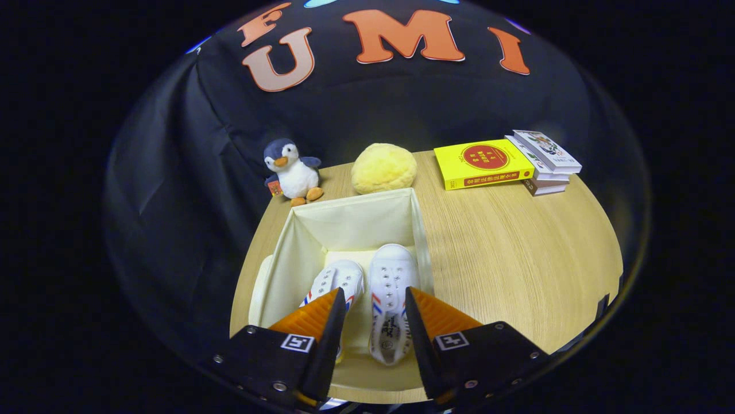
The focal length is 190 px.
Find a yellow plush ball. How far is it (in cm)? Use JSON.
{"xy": [383, 168], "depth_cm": 40.4}
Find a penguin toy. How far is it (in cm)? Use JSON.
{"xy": [297, 176], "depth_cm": 47.9}
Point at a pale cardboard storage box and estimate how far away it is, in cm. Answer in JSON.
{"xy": [335, 229], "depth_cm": 30.7}
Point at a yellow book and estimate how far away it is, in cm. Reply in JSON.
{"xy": [483, 163], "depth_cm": 41.8}
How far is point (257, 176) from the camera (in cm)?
79.9
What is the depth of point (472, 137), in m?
0.591
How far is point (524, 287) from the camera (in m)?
0.224
